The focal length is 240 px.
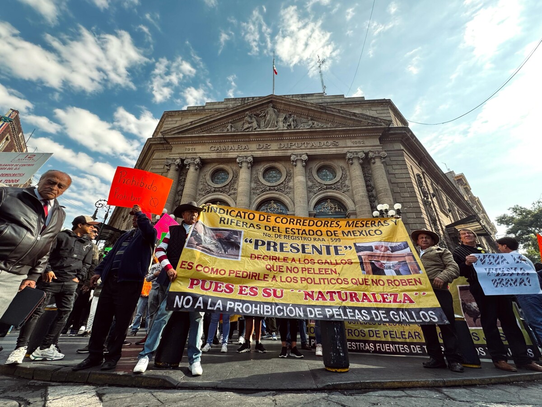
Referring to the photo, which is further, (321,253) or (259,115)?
(259,115)

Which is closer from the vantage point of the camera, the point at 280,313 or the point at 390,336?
the point at 280,313

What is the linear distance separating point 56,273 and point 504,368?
283 inches

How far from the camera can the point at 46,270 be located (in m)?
3.71

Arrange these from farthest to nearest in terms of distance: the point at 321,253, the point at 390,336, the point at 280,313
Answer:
the point at 390,336, the point at 321,253, the point at 280,313

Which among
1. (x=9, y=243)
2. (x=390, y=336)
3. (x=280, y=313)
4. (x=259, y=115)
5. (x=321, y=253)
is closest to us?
(x=9, y=243)

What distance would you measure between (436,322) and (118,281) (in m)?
4.29

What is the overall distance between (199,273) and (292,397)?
1.76m

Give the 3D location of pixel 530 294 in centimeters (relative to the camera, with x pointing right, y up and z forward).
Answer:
(436, -152, 404)

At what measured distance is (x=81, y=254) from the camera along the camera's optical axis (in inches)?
172

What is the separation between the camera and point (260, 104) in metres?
18.0

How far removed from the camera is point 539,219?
30.3m

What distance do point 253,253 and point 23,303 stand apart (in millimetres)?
2520

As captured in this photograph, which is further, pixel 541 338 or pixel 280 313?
pixel 541 338

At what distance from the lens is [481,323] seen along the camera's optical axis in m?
4.19

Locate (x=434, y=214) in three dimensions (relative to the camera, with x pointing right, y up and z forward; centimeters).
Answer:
(1128, -73, 1656)

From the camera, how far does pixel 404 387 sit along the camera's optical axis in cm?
271

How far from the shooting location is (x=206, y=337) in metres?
6.79

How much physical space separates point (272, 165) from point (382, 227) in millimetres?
12383

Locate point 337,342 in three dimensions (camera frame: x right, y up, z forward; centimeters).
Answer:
(86, -180, 313)

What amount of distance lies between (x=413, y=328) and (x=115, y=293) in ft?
18.5

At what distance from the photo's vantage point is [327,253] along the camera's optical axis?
12.9ft

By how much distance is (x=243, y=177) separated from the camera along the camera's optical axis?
15.3 metres
